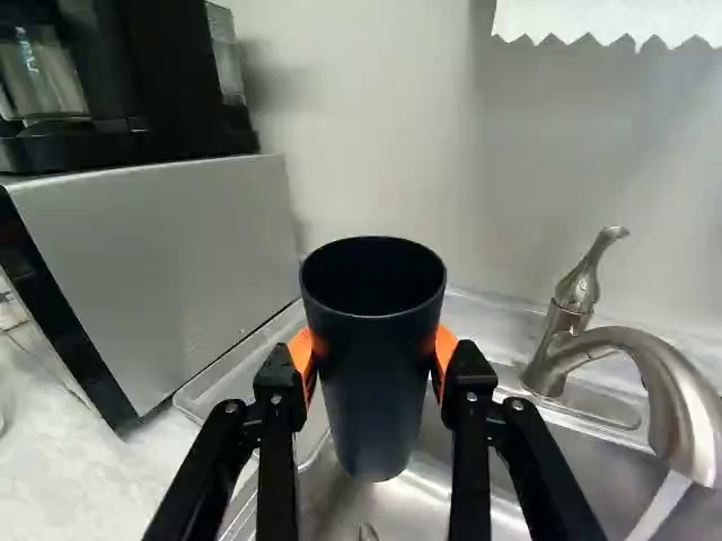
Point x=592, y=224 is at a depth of 15 inches.
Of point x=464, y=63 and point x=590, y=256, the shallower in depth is point x=590, y=256.
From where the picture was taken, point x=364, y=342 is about 5 inches away.
